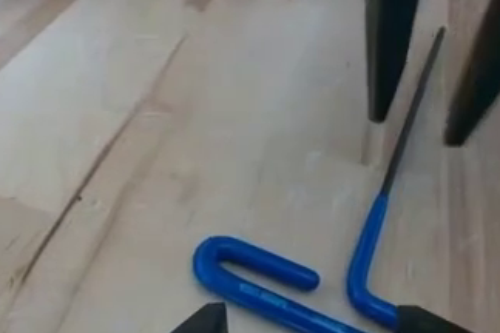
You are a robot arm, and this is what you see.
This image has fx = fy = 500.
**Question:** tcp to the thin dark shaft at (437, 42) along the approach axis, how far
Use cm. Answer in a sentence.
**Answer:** The forward distance from the fingertips along the approach axis to the thin dark shaft at (437, 42) is 14.5 cm.

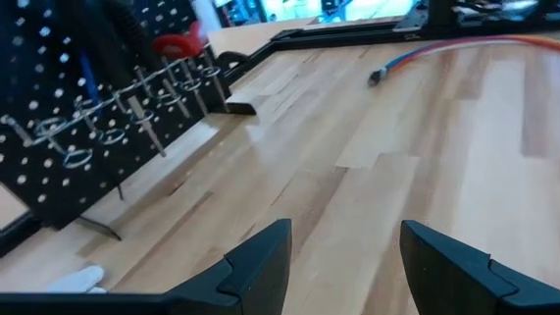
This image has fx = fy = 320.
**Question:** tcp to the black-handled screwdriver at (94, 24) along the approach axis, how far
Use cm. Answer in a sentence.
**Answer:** The forward distance from the fingertips along the approach axis to the black-handled screwdriver at (94, 24) is 21.9 cm.

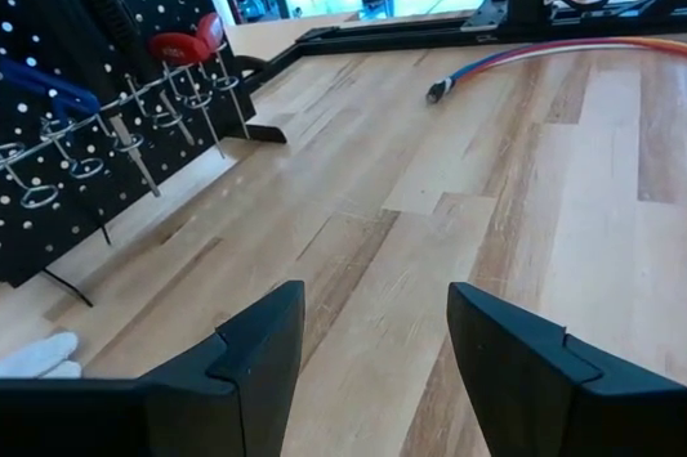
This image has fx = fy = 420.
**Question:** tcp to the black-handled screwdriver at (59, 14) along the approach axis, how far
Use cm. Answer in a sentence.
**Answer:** The forward distance from the fingertips along the approach axis to the black-handled screwdriver at (59, 14) is 21.8 cm.

